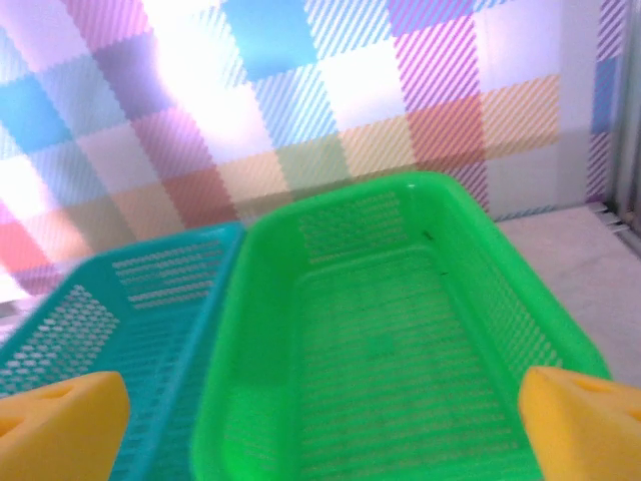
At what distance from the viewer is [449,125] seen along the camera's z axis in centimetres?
49.2

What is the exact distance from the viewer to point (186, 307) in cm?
55.9

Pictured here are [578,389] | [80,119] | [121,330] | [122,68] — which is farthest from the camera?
[121,330]

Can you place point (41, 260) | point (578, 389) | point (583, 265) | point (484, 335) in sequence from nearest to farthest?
1. point (578, 389)
2. point (484, 335)
3. point (583, 265)
4. point (41, 260)

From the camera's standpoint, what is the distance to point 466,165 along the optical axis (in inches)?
20.40

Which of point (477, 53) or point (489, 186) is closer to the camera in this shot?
point (477, 53)

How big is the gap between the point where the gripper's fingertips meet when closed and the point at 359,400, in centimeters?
29.3

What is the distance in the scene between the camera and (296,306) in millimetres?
490

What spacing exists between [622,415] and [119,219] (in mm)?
646

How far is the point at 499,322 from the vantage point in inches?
13.43

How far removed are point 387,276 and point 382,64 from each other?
252 mm

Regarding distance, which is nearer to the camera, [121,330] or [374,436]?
[374,436]

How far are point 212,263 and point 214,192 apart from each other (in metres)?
0.102

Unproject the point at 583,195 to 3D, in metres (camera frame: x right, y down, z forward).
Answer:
(0.363, -0.062, 0.529)

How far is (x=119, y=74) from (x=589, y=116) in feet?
1.899

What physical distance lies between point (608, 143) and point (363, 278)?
13.83 inches

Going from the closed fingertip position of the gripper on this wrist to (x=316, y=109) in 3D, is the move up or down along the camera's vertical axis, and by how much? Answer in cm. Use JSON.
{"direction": "up", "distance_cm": 20.0}

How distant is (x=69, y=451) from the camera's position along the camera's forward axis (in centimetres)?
7.5

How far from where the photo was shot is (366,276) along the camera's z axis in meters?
0.503

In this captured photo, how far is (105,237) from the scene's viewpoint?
62.4 cm

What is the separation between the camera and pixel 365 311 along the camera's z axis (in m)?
0.453

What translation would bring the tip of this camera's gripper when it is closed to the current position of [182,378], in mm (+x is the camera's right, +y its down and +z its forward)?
(-106, 72, 215)

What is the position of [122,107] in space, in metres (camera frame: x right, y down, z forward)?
(-0.250, -0.174, 0.506)

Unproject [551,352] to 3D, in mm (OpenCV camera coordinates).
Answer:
(158, 74, 261)

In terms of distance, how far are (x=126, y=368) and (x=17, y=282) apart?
36.2 cm

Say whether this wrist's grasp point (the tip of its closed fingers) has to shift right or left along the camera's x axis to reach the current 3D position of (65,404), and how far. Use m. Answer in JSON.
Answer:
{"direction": "left", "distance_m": 0.050}

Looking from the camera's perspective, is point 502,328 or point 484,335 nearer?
point 502,328
